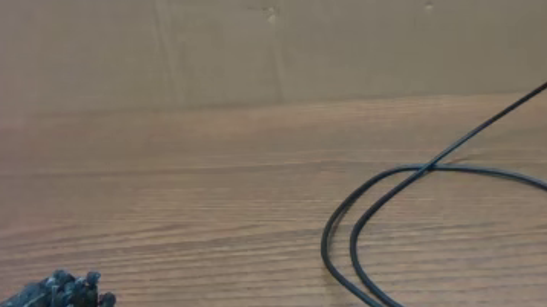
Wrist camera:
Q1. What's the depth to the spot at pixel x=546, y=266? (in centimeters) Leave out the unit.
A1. 32.7

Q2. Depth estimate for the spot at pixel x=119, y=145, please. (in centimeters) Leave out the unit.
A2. 62.4

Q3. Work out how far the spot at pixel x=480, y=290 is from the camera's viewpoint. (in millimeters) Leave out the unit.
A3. 321

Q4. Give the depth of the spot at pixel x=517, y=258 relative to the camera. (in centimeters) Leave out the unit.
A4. 33.8

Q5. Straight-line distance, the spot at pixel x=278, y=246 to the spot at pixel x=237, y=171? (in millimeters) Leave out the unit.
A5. 135

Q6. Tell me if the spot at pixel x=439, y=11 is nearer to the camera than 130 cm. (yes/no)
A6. yes

